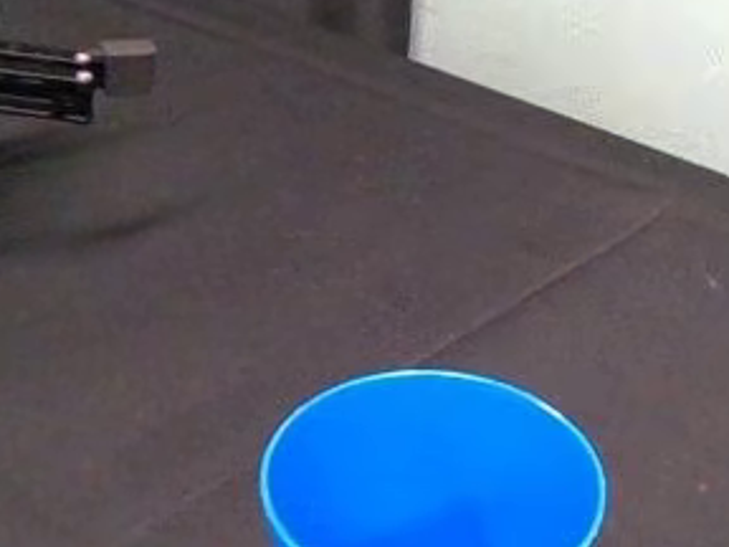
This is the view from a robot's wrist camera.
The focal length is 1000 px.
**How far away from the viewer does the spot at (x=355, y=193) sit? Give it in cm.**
46.0 centimetres.

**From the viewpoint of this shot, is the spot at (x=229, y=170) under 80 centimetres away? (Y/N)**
Y.

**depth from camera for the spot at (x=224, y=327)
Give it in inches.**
14.4 inches.

